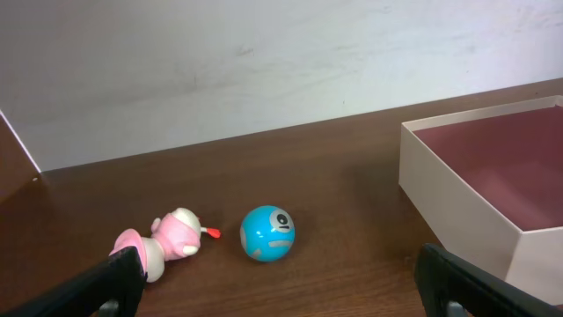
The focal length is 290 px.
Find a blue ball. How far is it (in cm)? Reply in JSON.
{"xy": [266, 228], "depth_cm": 28.8}
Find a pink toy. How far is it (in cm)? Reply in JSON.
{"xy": [172, 245], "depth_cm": 32.0}
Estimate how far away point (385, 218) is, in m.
0.343
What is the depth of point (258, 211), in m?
0.304
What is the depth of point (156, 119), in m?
0.609
